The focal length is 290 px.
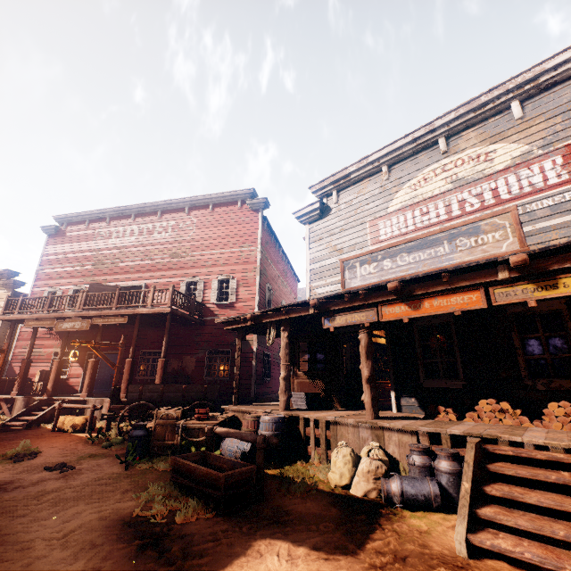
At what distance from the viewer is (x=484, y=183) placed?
720 centimetres

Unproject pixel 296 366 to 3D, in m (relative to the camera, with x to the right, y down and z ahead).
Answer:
(0.35, 2.52, 8.90)

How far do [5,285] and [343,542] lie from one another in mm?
25626

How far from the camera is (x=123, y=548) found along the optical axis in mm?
3207

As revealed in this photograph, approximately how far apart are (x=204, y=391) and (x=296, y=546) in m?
6.78

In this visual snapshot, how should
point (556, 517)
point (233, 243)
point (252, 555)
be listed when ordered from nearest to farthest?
point (252, 555) → point (556, 517) → point (233, 243)

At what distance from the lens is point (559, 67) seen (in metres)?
6.54

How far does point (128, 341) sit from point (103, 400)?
4503 mm

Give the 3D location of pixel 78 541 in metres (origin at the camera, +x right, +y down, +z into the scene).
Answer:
(-2.41, 2.98, 3.33)

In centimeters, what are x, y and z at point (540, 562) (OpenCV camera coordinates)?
(246, 267, 275)

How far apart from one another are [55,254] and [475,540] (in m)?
24.9

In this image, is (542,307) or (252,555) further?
(542,307)

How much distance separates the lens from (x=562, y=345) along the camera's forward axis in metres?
5.68

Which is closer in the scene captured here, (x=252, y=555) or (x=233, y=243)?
(x=252, y=555)

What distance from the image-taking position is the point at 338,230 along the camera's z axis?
10.0 metres

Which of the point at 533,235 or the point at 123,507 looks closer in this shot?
the point at 123,507

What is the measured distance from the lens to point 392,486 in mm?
4328

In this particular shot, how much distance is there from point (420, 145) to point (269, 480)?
9.51 m

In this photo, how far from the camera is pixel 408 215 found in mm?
8406

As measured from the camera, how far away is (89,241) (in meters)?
19.5

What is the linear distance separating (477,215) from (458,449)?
17.8ft

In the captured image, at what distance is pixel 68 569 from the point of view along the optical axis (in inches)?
111

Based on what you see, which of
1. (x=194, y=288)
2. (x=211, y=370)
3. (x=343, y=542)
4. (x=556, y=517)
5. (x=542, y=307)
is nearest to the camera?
(x=343, y=542)
